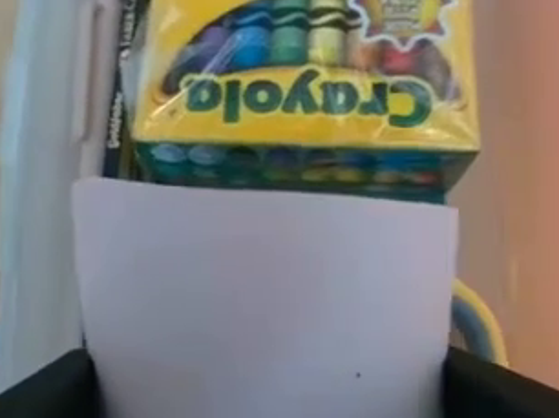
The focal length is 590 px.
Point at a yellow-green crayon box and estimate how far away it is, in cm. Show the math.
Pixel: (309, 90)
Opposite edges: (141, 74), (474, 74)
Span in the image = 474 - 141 = 333 px
Physical span ~ 6.9 cm
Distance = focal length * physical span / span in the image = 590 * 6.9 / 333 = 12.2 cm
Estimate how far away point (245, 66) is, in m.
0.124
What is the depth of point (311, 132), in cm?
12.0
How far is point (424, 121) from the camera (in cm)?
11.9
